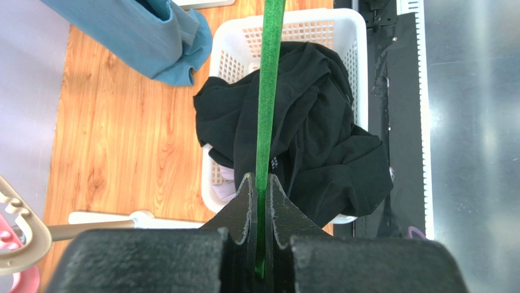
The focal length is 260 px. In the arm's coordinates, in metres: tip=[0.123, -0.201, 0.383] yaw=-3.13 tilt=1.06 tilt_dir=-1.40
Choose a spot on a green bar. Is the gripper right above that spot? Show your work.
Green bar: at (267, 110)
Where the gripper would land: (304, 188)
Error right in the image ≈ 0.016 m, after correcting for the viewing angle (in raw pixels, the point is left of the landing spot)
Error up in the image ≈ 0.025 m
Image right, in the arm's axes = (cos(yaw), sin(yaw)) = (cos(-3.13), sin(-3.13)) = (-1.000, -0.012)
Image up, in the arm's axes = (-sin(yaw), cos(yaw)) = (0.012, -1.000)
Move = error right × image right + error up × image up = 0.016 × (-1.000, -0.012) + 0.025 × (0.012, -1.000) = (-0.016, -0.025) m
Target = tip + move = (0.123, -0.201) + (-0.016, -0.025) = (0.107, -0.226) m
Length of the move = √((-0.016)² + (-0.025)²) = 0.030 m
Lined up (within 0.02 m)? 0.030 ≥ 0.02, so no
